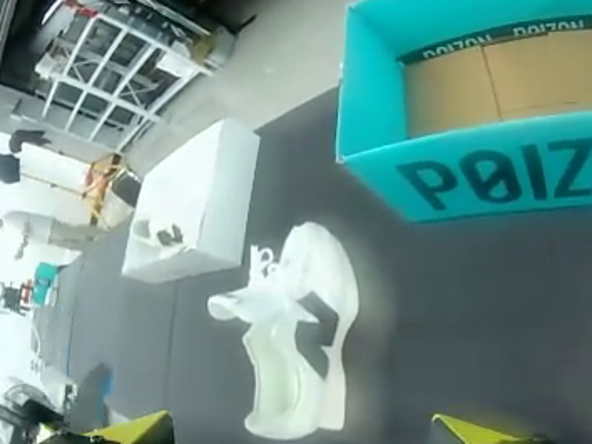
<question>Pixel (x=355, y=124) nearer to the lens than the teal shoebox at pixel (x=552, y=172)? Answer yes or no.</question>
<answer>no</answer>
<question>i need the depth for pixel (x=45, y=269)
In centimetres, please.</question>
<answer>Close to 243.6 cm.</answer>
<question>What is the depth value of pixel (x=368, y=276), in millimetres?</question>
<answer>451 mm from the camera.</answer>
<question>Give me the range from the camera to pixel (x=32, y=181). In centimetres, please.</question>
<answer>Depth: 368.8 cm.</answer>
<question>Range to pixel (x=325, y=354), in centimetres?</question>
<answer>40.5 cm, roughly.</answer>
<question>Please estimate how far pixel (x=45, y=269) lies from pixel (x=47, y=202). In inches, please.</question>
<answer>It's about 74.6 in.</answer>
